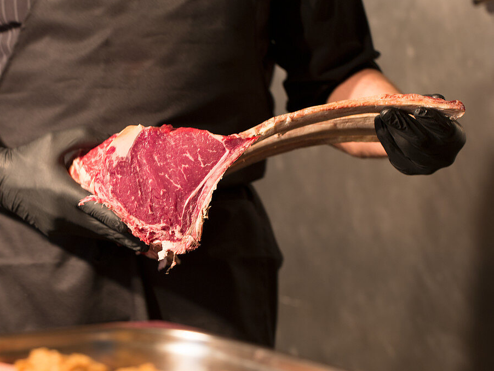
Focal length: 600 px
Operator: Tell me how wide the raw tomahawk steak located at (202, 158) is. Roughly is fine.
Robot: 13 cm
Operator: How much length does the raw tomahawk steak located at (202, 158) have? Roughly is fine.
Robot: 44 cm
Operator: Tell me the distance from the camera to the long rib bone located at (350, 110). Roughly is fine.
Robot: 66 cm
